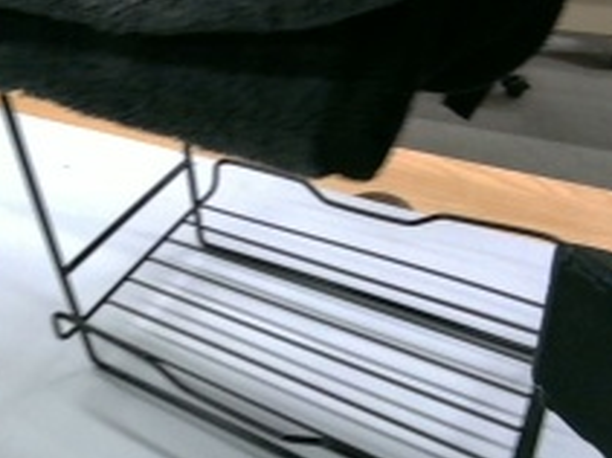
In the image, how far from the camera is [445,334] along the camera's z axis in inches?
13.29

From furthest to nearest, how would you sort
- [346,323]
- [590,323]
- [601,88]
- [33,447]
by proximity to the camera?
[601,88], [346,323], [33,447], [590,323]

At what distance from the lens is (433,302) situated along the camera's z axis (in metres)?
0.35

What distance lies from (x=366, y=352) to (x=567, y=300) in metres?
0.24

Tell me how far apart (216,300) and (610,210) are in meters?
0.26

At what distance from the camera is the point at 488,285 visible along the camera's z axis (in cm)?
36.5

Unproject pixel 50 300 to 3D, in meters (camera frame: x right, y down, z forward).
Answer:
(-0.150, 0.042, 0.352)

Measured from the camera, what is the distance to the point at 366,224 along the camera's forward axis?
40.8 centimetres

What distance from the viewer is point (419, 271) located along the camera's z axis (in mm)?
375

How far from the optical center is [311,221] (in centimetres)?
40.9

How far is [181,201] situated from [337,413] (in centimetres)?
19.2

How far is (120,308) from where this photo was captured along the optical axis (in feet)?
1.14

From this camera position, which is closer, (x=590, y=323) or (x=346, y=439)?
(x=590, y=323)

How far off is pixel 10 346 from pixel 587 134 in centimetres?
153.5

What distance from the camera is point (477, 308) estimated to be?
13.88 inches

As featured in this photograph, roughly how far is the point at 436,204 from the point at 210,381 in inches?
8.35

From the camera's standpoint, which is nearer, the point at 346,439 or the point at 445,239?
the point at 346,439

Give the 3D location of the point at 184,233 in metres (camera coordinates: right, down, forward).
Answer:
(-0.079, 0.003, 0.400)

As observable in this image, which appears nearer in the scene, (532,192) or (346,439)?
(346,439)

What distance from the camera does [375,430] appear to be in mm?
293

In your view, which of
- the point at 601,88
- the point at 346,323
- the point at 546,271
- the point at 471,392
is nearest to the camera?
the point at 471,392

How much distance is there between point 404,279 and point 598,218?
5.73 inches

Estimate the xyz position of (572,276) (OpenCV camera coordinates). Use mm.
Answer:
(37, 7, 96)
